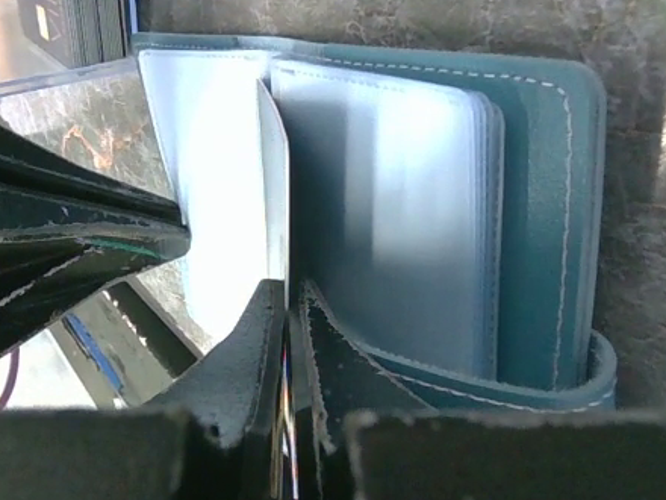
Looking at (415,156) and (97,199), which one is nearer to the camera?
(415,156)

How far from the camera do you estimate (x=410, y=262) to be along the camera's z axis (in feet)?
0.43

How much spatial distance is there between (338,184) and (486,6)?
5.1cm

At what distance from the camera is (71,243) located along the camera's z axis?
18.2 cm

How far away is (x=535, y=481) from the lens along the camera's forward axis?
33mm

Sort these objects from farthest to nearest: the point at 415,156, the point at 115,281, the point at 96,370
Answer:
the point at 96,370
the point at 115,281
the point at 415,156

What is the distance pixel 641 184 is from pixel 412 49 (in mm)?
48

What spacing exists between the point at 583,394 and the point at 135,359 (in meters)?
0.26

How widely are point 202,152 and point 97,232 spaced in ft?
0.13

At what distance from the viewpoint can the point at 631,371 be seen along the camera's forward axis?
107mm

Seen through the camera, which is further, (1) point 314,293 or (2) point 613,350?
(1) point 314,293

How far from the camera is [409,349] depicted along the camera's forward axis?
140 millimetres

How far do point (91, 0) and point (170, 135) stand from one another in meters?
0.05

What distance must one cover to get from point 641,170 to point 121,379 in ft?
1.04

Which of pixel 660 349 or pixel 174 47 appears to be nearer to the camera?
pixel 660 349

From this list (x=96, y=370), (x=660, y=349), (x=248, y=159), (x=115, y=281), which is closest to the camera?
(x=660, y=349)

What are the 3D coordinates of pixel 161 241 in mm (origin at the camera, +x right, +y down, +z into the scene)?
(-54, -3, 203)

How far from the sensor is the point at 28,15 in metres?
0.22

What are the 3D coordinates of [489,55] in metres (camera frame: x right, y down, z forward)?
(0.025, -0.032, 0.107)

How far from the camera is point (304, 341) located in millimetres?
104

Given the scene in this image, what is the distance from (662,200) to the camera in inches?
3.70

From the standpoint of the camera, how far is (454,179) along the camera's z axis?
0.12 meters

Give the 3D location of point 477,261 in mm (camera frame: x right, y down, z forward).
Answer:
(26, 2, 118)
